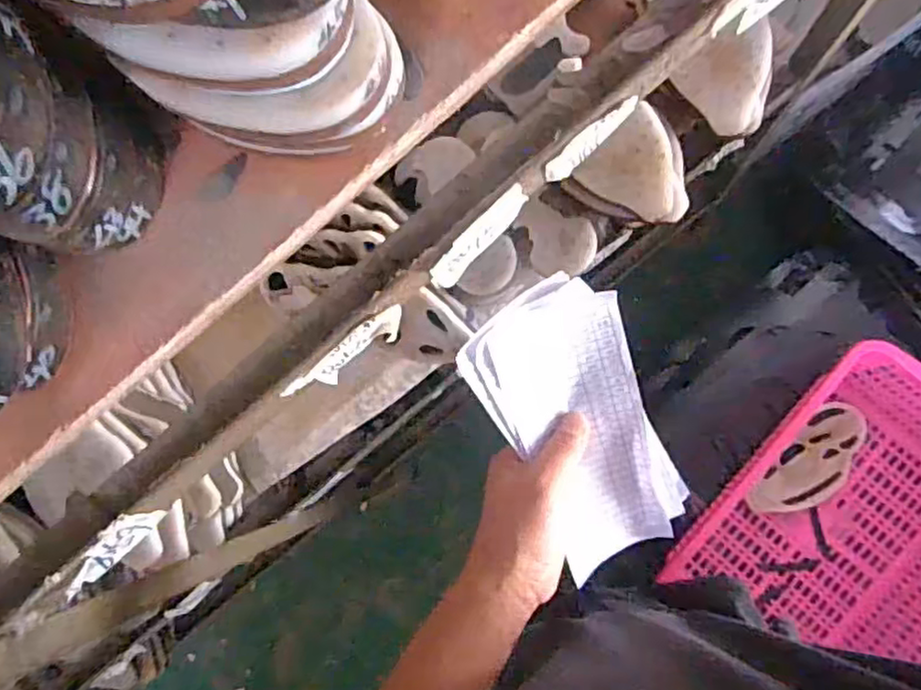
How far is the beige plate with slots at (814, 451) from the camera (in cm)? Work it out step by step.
Edges: (852, 405), (758, 514)
Physical size: about 23.2 cm
Size in the image = sqrt((852 - 758)^2 + (514 - 405)^2) = 144 px
Focal length: about 680 px
Distance from the camera = focal length * physical size / size in the image = 680 * 23.2 / 144 = 109.6 cm
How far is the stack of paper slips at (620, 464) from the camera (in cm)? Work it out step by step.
Edges: (530, 287), (669, 538)
Physical size: about 20.0 cm
Size in the image = sqrt((669 - 530)^2 + (538 - 287)^2) = 287 px
Distance from the camera = focal length * physical size / size in the image = 680 * 20.0 / 287 = 47.4 cm
